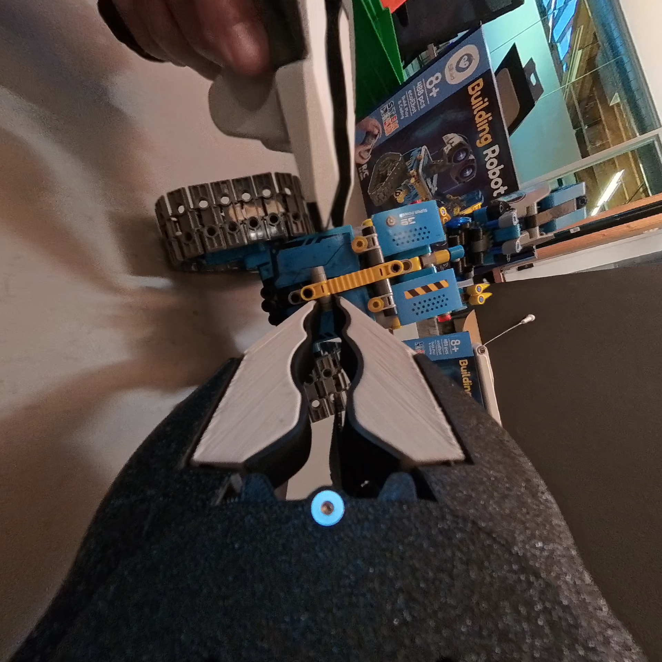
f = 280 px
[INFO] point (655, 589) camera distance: 29.8 centimetres.
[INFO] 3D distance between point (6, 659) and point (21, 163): 20.3 centimetres.
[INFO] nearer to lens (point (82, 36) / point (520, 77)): Point (82, 36).
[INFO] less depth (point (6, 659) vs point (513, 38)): Point (6, 659).
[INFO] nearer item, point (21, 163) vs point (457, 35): Point (21, 163).
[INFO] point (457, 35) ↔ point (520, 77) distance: 89.8 centimetres.
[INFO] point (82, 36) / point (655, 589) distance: 68.5 centimetres.
